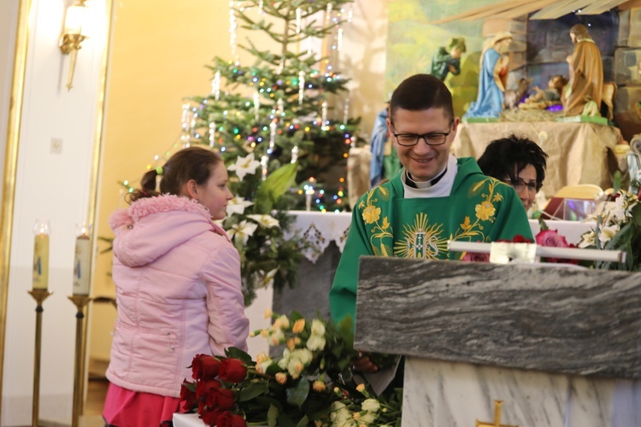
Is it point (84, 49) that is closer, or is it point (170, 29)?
point (84, 49)

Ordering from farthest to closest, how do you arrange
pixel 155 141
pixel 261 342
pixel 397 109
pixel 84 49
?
pixel 155 141 > pixel 84 49 > pixel 261 342 > pixel 397 109

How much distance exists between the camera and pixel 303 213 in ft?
19.8

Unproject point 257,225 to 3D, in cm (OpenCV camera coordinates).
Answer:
(-32, 6, 504)

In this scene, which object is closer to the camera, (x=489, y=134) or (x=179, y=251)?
(x=179, y=251)

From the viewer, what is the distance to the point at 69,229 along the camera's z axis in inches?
267

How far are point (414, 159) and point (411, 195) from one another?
20cm

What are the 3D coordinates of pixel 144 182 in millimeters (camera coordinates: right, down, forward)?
(-639, -113, 3602)

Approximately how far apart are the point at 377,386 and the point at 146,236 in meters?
1.16

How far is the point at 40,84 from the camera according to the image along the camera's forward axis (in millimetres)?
6621

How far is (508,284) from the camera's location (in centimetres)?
164

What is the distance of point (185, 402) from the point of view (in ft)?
8.18

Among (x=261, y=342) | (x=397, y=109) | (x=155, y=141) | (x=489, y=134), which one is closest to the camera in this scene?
(x=397, y=109)

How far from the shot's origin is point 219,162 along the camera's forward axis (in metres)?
3.45

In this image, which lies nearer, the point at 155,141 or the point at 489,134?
the point at 489,134

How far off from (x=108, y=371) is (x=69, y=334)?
3.64m

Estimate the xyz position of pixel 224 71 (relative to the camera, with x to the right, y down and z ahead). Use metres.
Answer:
(-0.92, -1.36, 9.53)

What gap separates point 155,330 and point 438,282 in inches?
66.2

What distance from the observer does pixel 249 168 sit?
504cm

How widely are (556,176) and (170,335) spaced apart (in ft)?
18.5

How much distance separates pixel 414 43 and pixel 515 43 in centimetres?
128

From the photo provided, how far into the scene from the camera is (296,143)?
9.23m

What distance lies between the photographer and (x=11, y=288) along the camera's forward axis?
6434 mm
